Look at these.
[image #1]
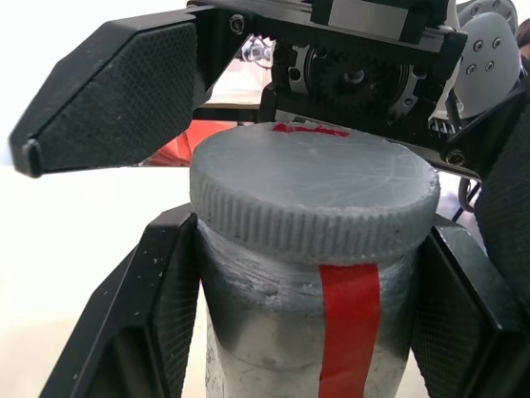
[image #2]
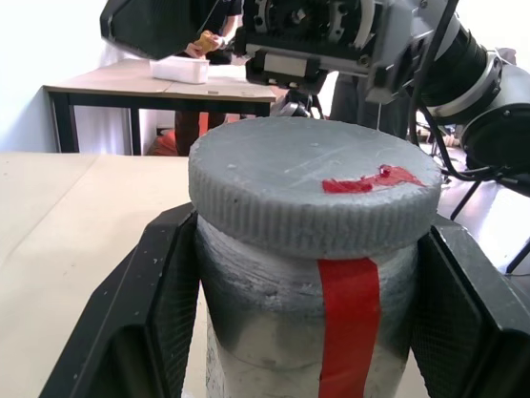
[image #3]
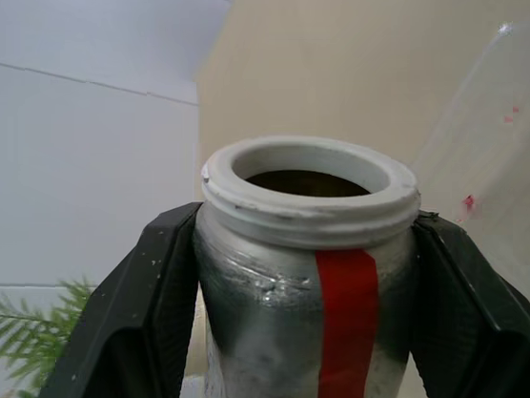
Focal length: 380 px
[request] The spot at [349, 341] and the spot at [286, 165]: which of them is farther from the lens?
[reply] spot at [286, 165]
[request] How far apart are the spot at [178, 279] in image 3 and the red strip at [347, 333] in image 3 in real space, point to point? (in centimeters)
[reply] 3.3
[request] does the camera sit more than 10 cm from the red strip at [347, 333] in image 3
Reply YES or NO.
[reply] NO
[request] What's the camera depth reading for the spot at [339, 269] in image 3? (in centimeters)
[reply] 6.4
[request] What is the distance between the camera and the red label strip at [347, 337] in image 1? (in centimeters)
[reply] 6.8
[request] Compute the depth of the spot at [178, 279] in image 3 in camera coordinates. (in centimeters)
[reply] 7.2
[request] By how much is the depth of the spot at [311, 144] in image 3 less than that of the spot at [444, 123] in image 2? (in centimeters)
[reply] 20.8
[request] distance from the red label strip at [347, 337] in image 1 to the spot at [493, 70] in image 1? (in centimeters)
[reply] 19.3
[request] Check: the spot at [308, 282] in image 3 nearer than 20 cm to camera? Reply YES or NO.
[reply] YES
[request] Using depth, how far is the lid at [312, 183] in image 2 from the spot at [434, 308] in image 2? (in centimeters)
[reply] 3.5
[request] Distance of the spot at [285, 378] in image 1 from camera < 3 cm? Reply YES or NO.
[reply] NO
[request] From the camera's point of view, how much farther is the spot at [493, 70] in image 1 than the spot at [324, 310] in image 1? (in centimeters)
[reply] 13.2
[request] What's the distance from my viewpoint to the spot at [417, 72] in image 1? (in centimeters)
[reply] 10.6
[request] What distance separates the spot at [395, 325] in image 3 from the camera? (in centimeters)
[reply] 7.2
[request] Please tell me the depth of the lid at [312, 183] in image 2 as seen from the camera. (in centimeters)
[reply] 6.5
